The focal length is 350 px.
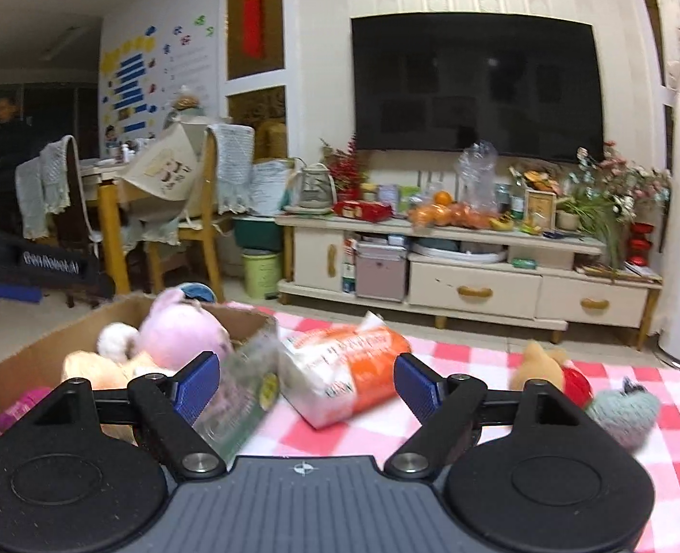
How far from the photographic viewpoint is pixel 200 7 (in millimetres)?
1685

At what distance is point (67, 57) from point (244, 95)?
3.02 m

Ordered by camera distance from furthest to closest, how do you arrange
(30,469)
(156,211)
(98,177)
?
(156,211) > (98,177) > (30,469)

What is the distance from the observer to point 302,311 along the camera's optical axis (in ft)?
5.29

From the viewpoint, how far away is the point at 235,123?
1855 millimetres

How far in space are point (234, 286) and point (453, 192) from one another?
1.22m

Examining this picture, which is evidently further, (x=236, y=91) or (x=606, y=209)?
(x=236, y=91)

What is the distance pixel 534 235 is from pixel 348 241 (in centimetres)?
76.8

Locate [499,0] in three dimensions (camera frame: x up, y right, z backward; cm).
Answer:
(125.0, 77.3, -117.1)

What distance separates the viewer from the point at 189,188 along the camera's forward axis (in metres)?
1.48

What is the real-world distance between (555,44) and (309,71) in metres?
1.21

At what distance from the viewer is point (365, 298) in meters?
1.53

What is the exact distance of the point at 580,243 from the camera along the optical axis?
3.891 feet

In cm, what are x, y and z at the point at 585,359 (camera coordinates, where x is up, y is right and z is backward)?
(-31.9, 96.1, -113.4)

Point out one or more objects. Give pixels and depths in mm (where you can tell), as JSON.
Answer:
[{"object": "grey knitted toy", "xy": [625, 414]}, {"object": "pink checked cloth", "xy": [471, 357], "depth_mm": 497}, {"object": "cardboard box", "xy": [39, 357]}, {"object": "pink plush", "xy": [178, 332]}, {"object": "blurred clear packet", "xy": [243, 400]}, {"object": "bear plush", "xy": [554, 366], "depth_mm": 353}]

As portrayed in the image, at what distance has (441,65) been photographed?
1.34m

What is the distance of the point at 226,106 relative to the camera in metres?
1.83
